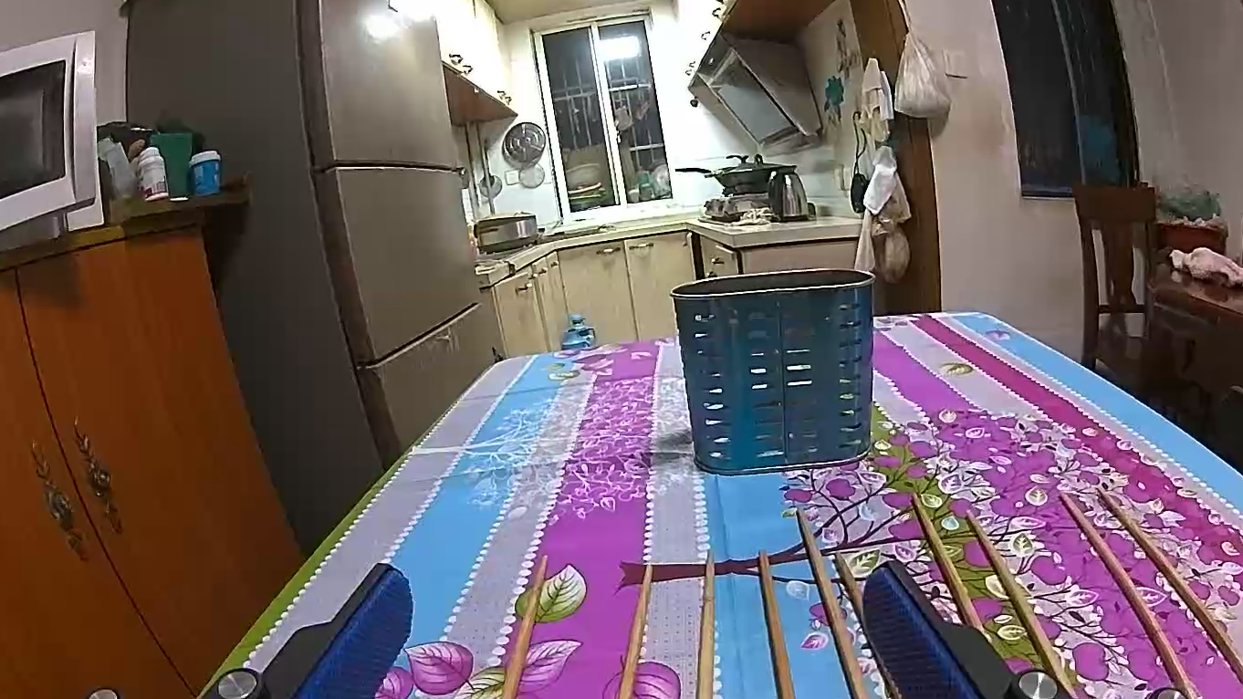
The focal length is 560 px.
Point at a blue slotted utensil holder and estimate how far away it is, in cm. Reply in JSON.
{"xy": [773, 370], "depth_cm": 40.0}
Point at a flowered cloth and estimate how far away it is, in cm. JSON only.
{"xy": [600, 439], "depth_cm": 53.3}
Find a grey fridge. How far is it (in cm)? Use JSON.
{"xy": [362, 165], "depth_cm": 86.0}
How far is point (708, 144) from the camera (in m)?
3.348
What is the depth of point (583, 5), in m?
2.983
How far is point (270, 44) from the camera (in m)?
0.699
